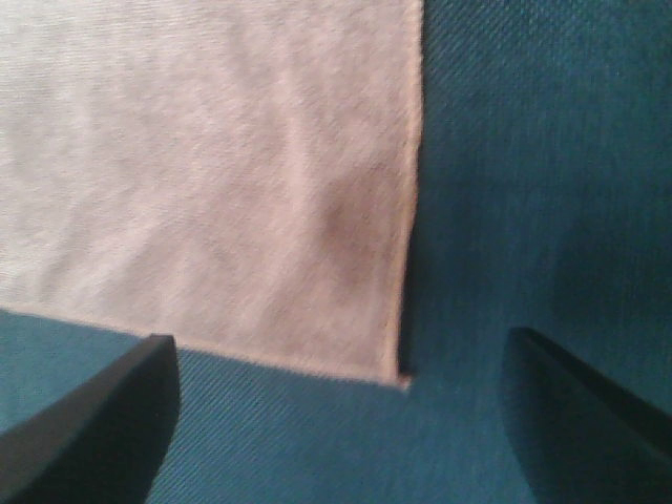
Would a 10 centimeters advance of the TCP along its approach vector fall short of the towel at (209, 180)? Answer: No.
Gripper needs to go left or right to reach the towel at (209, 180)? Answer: For the towel at (209, 180), it's left.
